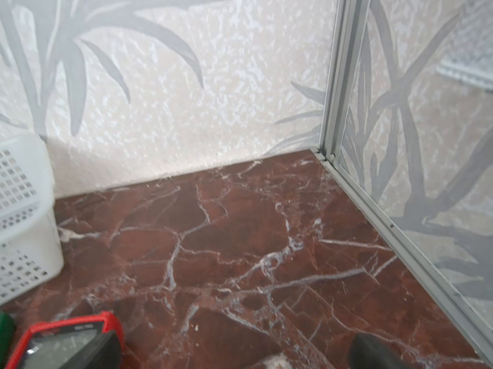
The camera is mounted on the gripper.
The red multimeter — how far ahead of the fingertips along the approach axis? Reply in plain English.
It's 7.8 cm.
How much should the claw move across and up or down to aim at the red multimeter? Reply in plain English.
Shift 16.2 cm left and 11.2 cm down.
